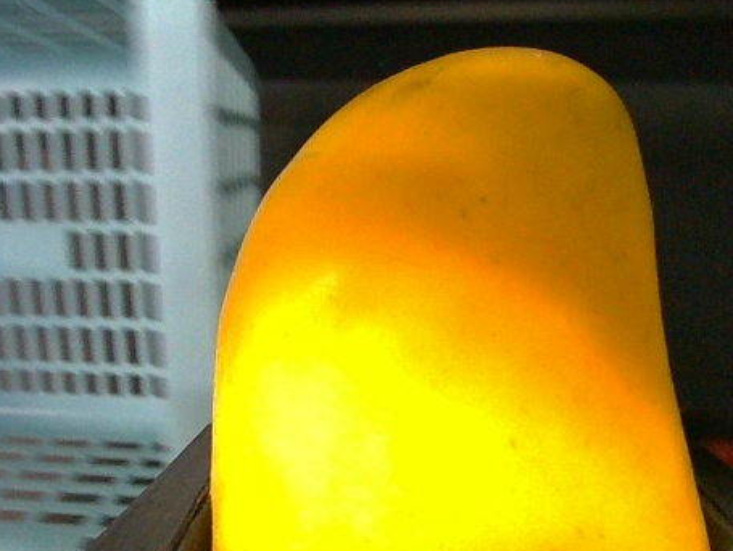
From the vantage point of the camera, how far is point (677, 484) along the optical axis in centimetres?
6.7

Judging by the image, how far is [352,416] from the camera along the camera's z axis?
64mm

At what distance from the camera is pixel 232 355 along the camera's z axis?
0.073m

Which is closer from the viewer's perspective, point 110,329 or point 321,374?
point 321,374

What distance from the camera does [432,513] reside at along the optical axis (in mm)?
63

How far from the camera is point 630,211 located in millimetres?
75

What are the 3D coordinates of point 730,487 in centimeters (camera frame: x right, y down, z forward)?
(4.3, 2.5, 7.4)

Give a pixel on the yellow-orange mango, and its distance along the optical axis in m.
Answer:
(453, 397), 0.064 m

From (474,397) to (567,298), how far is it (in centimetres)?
1.5

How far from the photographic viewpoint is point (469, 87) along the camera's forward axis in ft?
0.249

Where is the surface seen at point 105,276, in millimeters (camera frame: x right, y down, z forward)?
(-149, 0, 367)

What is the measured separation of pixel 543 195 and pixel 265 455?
0.041 metres

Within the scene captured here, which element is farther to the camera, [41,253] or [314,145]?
[41,253]

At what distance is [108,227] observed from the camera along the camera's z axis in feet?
1.191

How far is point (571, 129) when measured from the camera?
0.075 meters

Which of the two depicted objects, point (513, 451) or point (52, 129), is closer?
point (513, 451)
